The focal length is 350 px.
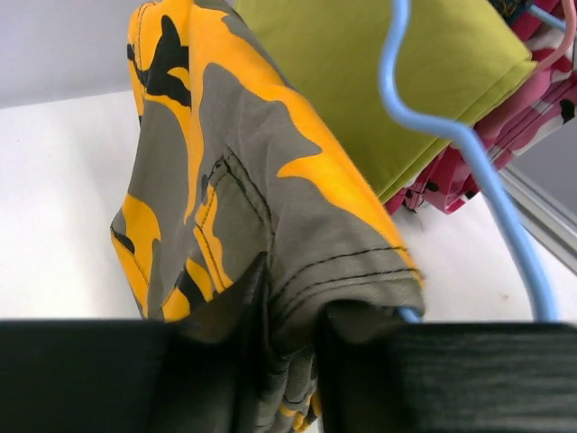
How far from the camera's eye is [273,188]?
12.9 centimetres

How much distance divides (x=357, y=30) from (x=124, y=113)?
0.37m

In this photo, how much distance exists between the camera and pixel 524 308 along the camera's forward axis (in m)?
0.39

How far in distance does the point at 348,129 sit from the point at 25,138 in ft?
1.33

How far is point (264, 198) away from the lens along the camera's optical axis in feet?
0.45

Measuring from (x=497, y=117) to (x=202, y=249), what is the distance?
0.25 metres

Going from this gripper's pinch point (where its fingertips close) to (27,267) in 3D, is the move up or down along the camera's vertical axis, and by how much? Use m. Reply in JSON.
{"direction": "down", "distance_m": 0.027}

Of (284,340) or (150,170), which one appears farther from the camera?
(150,170)

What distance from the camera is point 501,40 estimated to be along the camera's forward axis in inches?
7.34

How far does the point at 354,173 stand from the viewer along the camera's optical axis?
125 millimetres

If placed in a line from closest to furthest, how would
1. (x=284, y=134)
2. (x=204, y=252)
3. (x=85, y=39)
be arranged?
(x=284, y=134), (x=204, y=252), (x=85, y=39)

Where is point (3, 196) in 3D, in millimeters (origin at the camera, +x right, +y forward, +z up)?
(-307, 371, 25)

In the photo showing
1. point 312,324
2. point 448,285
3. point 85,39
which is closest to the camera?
point 312,324

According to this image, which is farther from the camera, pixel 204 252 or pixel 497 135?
pixel 497 135

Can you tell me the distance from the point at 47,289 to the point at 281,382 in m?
0.31

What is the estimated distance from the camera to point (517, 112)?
0.26 m

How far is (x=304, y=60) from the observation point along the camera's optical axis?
28.9cm

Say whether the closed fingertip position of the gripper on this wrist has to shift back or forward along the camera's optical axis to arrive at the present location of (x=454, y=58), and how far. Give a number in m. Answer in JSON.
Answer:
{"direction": "forward", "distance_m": 0.047}

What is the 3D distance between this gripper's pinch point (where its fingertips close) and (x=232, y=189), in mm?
39

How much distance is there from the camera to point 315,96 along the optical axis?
287 millimetres

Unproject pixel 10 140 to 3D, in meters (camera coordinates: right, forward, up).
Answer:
(-0.341, 0.422, 0.096)

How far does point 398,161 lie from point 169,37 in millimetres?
172

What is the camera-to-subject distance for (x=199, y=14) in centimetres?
20.7

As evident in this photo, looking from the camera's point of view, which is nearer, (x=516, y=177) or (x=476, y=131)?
(x=476, y=131)

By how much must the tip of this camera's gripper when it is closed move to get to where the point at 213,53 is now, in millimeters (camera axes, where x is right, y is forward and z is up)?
(-39, 35, 105)

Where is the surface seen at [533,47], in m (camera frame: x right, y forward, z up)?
(0.167, 0.241, 0.119)

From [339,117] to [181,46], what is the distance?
0.399 feet
